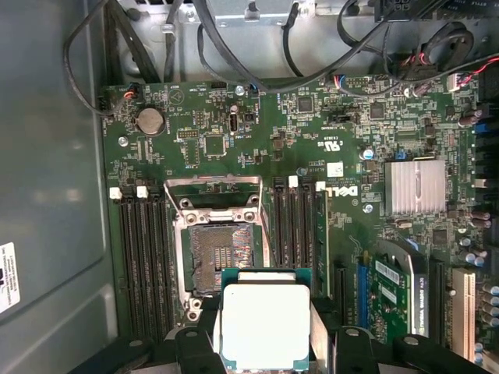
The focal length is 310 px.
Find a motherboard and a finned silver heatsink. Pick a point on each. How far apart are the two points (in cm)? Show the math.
Motherboard: pixel (321, 179), depth ≈ 25.3 cm
Finned silver heatsink: pixel (415, 182), depth ≈ 24.4 cm
Gap across the image ≈ 7.3 cm
Depth gap = 25.3 - 24.4 = 0.9 cm
Straight-line distance = sqrt(gap across the image^2 + depth gap^2) = sqrt(7.3^2 + 0.9^2) = 7.4 cm
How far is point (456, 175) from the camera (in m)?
0.255
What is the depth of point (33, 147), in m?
0.168
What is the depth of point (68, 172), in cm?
20.1
